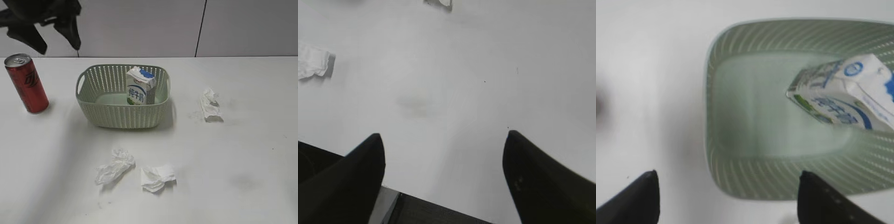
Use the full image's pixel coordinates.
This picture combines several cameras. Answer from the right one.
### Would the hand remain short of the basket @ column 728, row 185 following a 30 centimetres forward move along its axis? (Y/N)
N

